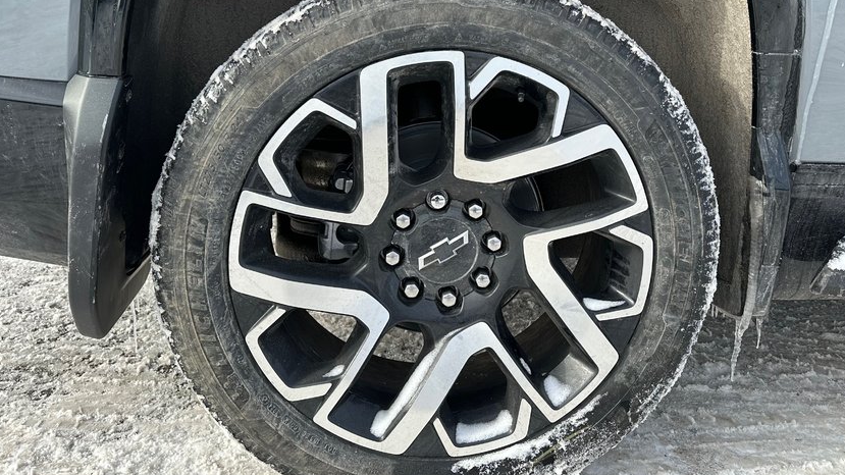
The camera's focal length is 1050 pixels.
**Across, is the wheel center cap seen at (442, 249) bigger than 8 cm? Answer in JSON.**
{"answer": true}

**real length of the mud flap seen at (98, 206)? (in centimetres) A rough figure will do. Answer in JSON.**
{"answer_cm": 39}

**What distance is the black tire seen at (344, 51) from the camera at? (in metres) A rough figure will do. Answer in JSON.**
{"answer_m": 1.54}

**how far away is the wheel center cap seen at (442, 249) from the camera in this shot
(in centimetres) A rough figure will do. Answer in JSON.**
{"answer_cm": 160}

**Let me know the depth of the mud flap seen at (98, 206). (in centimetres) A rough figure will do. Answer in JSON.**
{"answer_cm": 155}

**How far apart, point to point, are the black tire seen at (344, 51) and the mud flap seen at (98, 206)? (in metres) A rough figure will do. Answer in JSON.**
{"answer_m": 0.43}

